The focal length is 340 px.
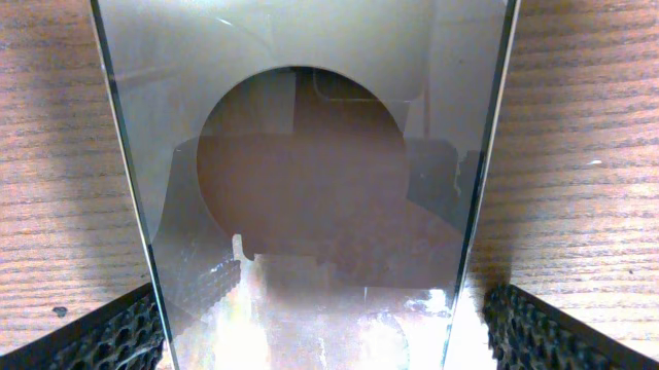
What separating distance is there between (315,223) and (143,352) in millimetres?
56

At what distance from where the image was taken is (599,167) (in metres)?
0.080

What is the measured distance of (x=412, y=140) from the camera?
0.079 m

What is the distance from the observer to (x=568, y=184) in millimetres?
82

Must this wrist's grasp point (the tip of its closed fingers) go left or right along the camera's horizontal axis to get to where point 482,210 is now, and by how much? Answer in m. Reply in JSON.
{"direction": "right", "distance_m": 0.039}

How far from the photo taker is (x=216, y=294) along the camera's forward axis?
96 mm

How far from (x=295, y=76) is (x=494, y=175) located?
5.3cm

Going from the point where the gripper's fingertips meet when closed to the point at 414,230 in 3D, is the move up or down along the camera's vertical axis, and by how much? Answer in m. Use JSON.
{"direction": "up", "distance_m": 0.022}

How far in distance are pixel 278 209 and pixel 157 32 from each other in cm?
4.8

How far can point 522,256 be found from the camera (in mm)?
90

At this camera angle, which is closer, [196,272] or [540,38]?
[540,38]

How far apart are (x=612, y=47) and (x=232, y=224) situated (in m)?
0.096

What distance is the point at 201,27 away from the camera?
7.0cm

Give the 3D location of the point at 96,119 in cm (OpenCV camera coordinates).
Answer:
(-5.5, -1.5, 7.7)

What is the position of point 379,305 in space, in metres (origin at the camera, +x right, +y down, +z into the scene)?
(0.014, 0.035, 0.097)

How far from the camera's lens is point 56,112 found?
7.7 centimetres

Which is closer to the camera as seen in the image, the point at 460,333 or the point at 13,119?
the point at 13,119

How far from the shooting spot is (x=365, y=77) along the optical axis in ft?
0.241

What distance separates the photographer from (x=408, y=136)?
0.078m

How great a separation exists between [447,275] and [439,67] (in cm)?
5.5

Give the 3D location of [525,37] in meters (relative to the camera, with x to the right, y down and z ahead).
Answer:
(0.041, -0.031, 0.070)

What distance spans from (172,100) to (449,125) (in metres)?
0.064

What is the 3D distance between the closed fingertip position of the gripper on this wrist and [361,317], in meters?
0.011

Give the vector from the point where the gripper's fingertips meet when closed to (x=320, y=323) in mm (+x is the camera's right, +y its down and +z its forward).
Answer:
(-2, 7, 4)
